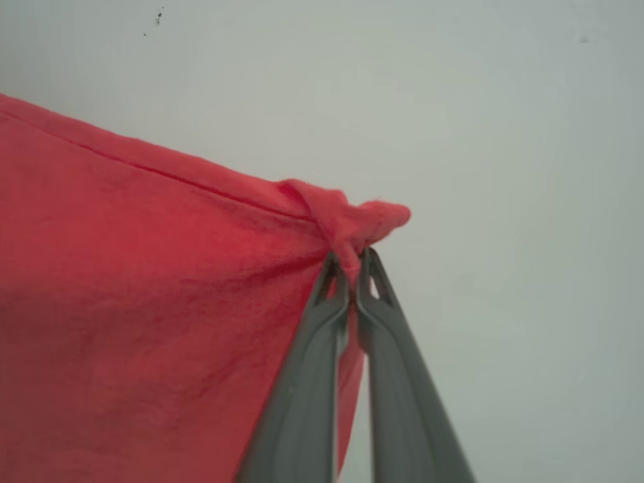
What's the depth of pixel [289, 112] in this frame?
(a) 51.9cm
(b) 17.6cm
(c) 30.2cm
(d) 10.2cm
c
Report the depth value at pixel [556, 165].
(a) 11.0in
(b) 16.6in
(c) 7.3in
a
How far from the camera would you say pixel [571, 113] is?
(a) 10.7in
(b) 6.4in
a
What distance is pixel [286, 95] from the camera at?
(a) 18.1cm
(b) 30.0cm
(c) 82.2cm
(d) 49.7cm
b
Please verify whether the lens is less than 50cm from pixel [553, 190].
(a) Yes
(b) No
a
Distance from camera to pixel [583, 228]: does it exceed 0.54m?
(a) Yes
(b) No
b
